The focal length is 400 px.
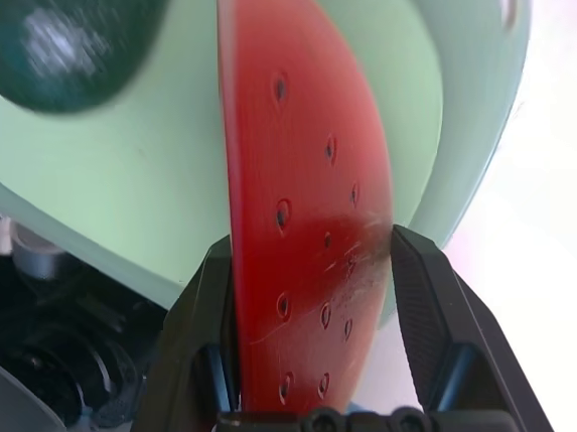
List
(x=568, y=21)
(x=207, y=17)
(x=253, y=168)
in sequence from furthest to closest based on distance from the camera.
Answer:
(x=207, y=17) > (x=568, y=21) > (x=253, y=168)

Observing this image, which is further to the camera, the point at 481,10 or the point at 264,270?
the point at 481,10

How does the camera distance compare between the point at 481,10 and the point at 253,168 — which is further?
the point at 481,10

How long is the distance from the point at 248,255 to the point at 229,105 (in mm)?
30

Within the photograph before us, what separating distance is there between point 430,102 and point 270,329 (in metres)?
0.107

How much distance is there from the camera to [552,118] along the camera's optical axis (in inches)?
5.42

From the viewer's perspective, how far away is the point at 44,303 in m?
0.349

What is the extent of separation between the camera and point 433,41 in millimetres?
143

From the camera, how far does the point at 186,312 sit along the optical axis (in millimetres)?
90

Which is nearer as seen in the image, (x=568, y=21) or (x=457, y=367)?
(x=457, y=367)

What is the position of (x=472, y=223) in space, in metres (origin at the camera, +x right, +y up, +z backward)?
(0.074, -0.003, -0.158)

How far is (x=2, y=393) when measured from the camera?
0.251 m

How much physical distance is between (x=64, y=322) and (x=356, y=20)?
1.061 feet

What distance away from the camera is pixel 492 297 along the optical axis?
16.5 centimetres

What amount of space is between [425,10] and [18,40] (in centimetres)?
15.1

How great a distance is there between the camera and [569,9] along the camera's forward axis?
0.417 feet

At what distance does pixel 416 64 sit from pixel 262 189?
3.86 inches

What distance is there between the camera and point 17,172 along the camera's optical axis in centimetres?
23.9

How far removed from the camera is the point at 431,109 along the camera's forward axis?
0.492 ft

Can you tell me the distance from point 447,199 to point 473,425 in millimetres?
111

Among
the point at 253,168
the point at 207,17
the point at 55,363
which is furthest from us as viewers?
the point at 55,363

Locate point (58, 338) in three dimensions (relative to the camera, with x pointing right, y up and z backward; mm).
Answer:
(-184, -98, -313)

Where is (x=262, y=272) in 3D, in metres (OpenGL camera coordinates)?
(-0.006, -0.012, -0.086)
